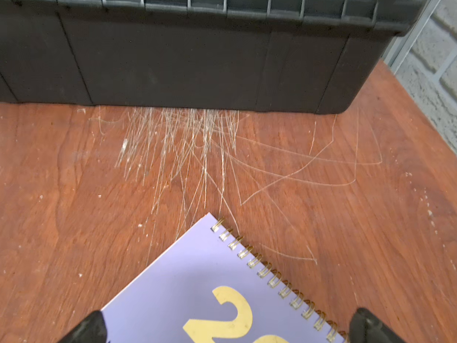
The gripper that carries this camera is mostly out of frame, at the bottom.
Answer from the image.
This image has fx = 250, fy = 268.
Looking at the image, how far left or right of the fingertips is the toolbox at pixel [156, 50]?
=> left 64 mm
How far forward is the toolbox at pixel [156, 50], measured from the fingertips along where the gripper points?
=> about 166 mm
Per the end effector's camera, does it need to go up or down to point at the toolbox at pixel [156, 50]?
=> up
